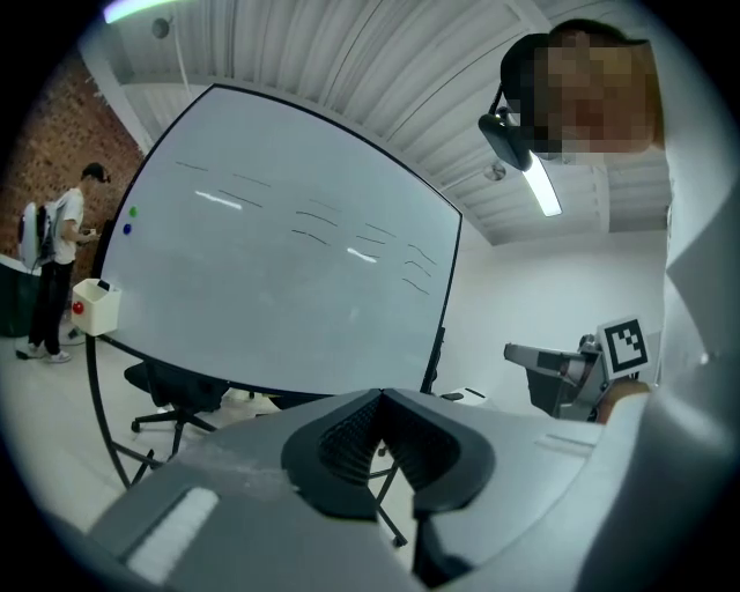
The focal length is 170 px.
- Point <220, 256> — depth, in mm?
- ~320 millimetres
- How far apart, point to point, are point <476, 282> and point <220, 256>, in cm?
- ~248.5 centimetres
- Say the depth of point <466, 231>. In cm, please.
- ~209.1 centimetres
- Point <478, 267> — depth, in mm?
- ~2147 millimetres
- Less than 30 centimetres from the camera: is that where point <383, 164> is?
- Nope
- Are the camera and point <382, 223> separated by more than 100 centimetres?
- Nope
